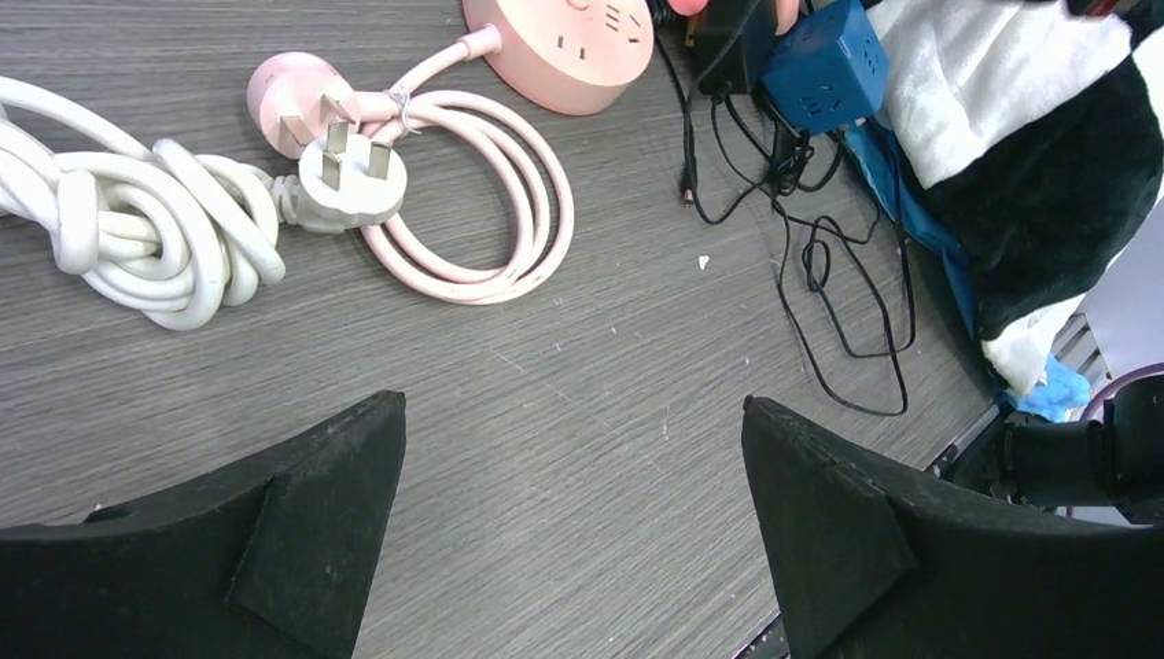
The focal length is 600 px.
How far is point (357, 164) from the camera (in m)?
0.20
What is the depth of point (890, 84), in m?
0.42
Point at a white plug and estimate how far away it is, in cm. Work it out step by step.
Pixel: (353, 175)
Edges: (348, 228), (356, 134)
Apparent span = √((356 - 348)² + (228 - 134)²) = 94 px
Physical span ≈ 3.3 cm
Depth = focal length · physical span / apparent span = 600 · 3.3 / 94 = 21.1 cm
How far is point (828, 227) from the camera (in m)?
0.42
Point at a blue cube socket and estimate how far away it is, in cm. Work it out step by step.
Pixel: (827, 74)
Edges: (773, 98), (881, 44)
Apparent span = √((881 - 773)² + (98 - 44)²) = 121 px
Physical span ≈ 7.7 cm
Depth = focal length · physical span / apparent span = 600 · 7.7 / 121 = 38.2 cm
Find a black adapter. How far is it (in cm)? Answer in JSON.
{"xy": [733, 76], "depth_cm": 36.3}
